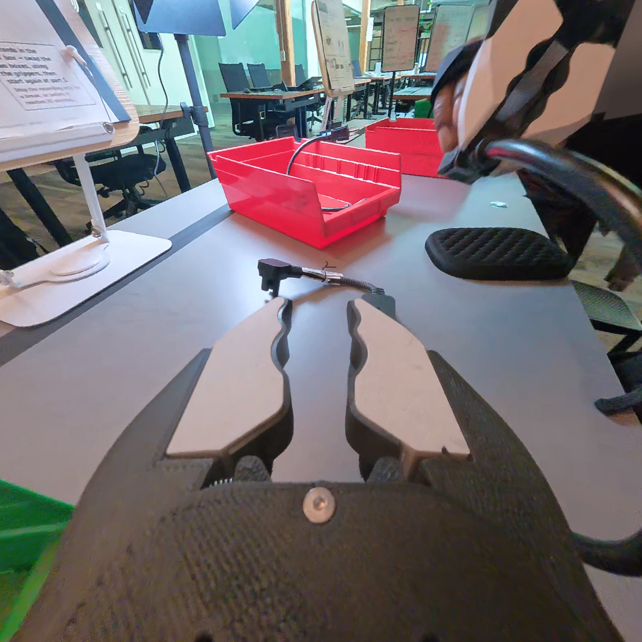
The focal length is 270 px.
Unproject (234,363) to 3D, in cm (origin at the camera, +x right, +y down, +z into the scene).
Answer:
(-2.8, 1.4, 8.7)

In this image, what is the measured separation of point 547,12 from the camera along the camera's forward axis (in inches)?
5.58

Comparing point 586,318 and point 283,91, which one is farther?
point 283,91

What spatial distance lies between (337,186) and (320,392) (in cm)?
48.1

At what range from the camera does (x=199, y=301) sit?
13.35 inches

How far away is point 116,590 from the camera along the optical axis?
0.04 metres

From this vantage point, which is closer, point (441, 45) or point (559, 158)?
point (559, 158)

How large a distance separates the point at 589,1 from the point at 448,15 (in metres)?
2.54

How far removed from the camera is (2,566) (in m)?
0.15

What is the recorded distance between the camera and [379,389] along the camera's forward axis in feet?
0.26

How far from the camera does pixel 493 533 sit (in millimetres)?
47

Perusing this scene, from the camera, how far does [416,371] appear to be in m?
0.09

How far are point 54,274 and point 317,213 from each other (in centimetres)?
37.5

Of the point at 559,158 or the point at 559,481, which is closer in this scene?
the point at 559,158

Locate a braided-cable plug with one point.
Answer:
[274,273]

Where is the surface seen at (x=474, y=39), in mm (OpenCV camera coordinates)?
(95, -174, 166)

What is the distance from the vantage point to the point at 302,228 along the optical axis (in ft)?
1.40

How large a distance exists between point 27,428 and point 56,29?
44.6 cm
